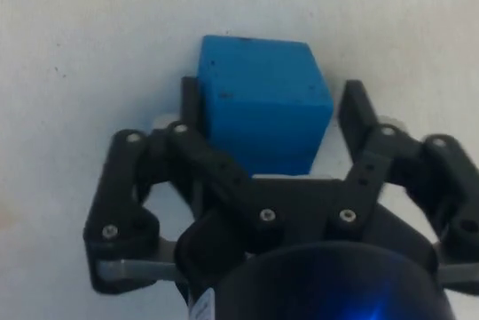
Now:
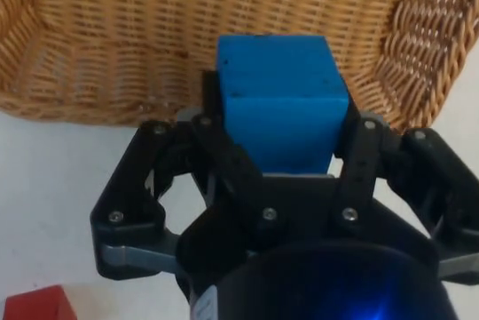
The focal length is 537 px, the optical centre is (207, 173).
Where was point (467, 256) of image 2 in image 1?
moved
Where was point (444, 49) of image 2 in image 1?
out of view
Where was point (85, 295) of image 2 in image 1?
out of view
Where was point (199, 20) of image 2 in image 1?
out of view
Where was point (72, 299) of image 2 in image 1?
out of view
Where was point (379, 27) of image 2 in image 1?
out of view
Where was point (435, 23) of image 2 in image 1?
out of view
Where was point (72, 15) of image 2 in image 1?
out of view
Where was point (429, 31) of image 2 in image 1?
out of view
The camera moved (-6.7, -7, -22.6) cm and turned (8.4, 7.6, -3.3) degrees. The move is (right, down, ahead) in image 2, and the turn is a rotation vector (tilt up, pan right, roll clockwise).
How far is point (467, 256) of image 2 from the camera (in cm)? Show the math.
Match in image 1: it moved, so can't triangulate
Depth ≈ 14.9 cm
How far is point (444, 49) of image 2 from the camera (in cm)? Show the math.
Match in image 1: out of view, so can't triangulate
Depth ≈ 34.0 cm
